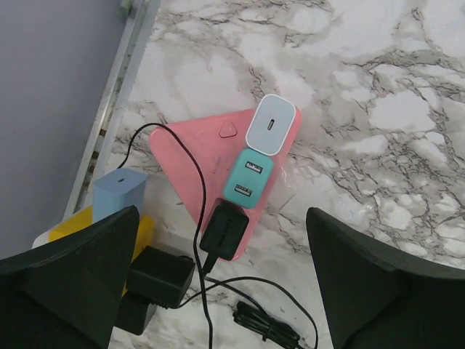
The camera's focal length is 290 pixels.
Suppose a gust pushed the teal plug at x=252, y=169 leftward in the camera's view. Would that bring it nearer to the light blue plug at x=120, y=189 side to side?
yes
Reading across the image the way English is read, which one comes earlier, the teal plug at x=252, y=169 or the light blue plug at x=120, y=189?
the light blue plug
